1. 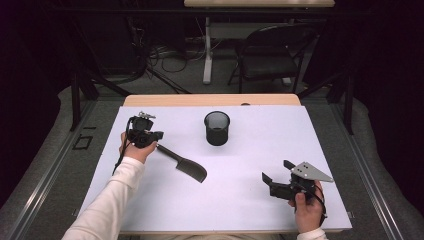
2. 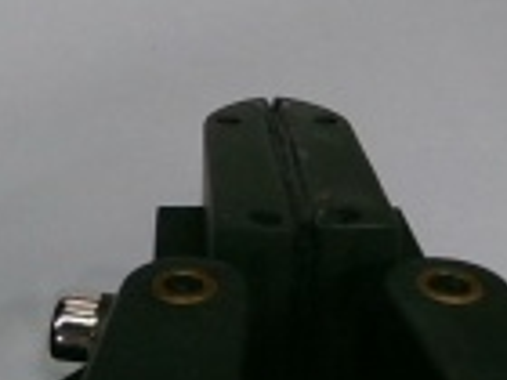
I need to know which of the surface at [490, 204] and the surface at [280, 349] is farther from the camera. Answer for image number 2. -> the surface at [490, 204]
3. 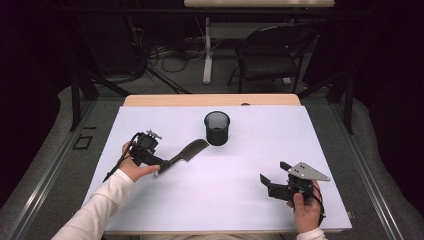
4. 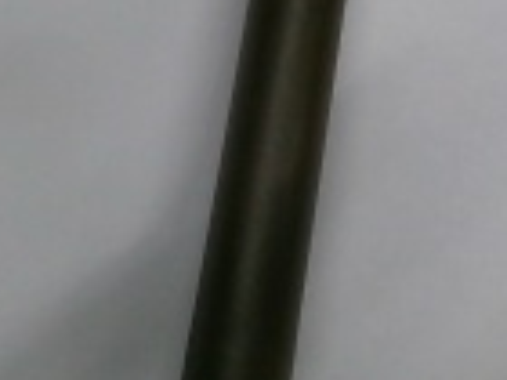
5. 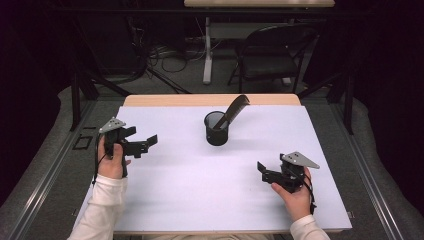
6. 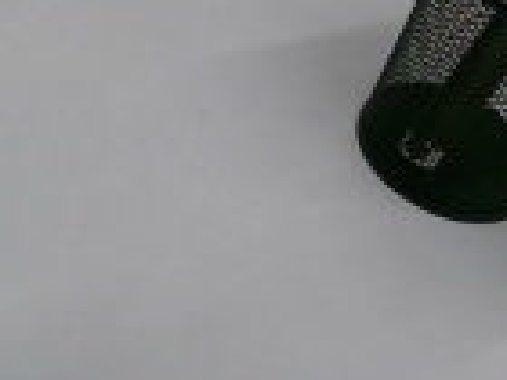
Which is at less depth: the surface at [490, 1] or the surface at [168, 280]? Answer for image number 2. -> the surface at [168, 280]
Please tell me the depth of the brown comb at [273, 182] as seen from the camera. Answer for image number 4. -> 140 mm
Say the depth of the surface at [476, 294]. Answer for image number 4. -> 160 mm
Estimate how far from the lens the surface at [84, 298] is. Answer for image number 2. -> 185 mm
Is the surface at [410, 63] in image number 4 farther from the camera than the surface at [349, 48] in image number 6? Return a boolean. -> false
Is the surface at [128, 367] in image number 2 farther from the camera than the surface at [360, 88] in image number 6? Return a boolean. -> false
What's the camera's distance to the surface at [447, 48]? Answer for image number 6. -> 291 mm
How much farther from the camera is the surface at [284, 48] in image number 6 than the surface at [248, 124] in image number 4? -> 241 mm
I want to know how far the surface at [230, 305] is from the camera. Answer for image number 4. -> 135 mm
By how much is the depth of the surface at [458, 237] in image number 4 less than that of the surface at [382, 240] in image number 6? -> 153 mm
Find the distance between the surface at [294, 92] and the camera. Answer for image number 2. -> 214 mm
